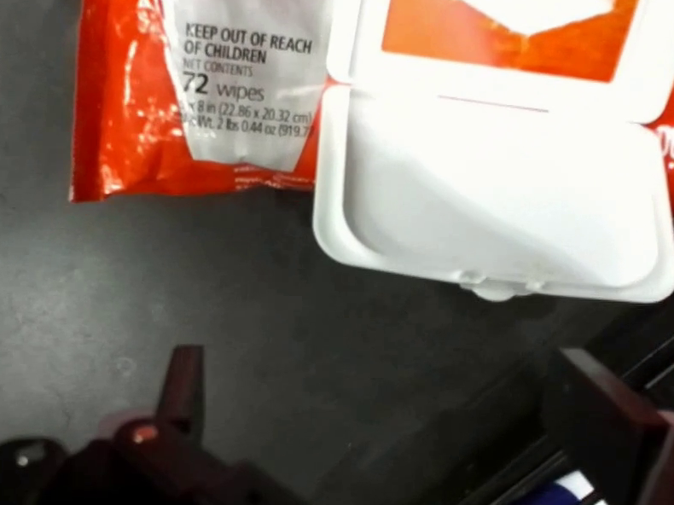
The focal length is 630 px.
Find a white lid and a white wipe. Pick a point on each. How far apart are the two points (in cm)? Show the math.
White lid: pixel (486, 197), depth ≈ 19.1 cm
White wipe: pixel (247, 41), depth ≈ 19.4 cm
Gap across the image ≈ 8.8 cm
Depth gap = 19.4 - 19.1 = 0.3 cm
Straight-line distance = √(gap across the image² + depth gap²) = √(8.8² + 0.3²) = 8.8 cm
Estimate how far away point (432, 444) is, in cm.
28.0
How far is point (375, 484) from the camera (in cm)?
28.5
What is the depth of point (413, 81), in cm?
20.0
